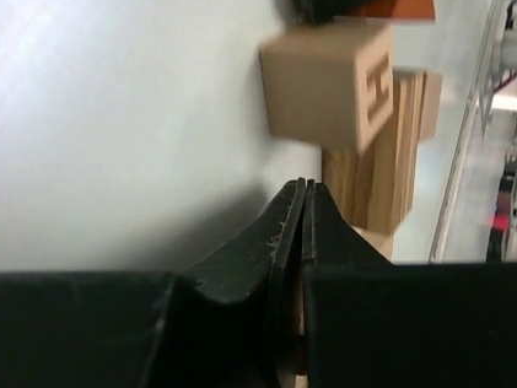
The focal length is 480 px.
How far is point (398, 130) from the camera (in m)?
0.171
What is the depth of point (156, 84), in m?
0.102
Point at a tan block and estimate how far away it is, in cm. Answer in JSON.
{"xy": [328, 73], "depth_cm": 12.9}
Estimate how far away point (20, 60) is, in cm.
7.5
